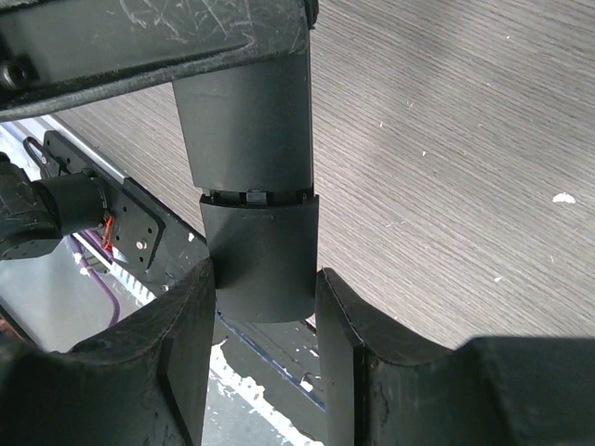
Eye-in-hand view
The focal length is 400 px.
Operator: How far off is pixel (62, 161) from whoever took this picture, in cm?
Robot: It's 44.8 centimeters away.
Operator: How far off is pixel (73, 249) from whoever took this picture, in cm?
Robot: It's 49.1 centimeters away.
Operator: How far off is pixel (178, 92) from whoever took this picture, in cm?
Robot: It's 11.0 centimeters away.
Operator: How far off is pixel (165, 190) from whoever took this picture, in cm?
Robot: It's 39.3 centimeters away.
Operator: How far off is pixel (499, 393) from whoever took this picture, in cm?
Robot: It's 3.4 centimeters away.
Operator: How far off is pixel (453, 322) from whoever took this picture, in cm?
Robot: It's 29.0 centimeters away.
